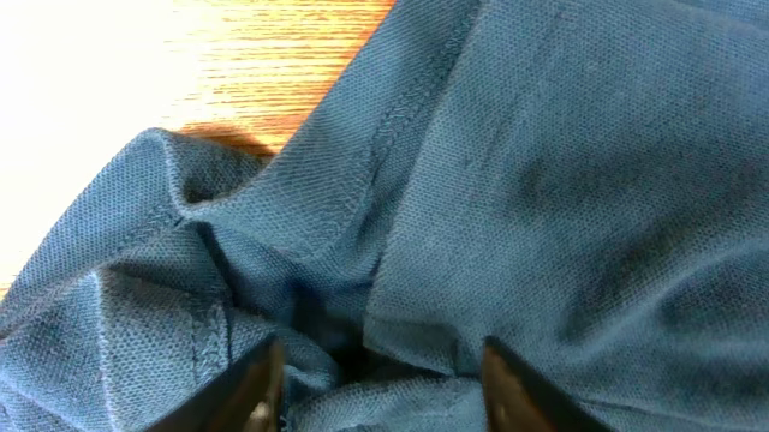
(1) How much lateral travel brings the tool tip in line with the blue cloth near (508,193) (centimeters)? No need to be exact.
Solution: right: 3
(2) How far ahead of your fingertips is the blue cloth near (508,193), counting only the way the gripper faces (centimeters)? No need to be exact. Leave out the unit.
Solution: 2
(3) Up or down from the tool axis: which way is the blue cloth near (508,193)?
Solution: up
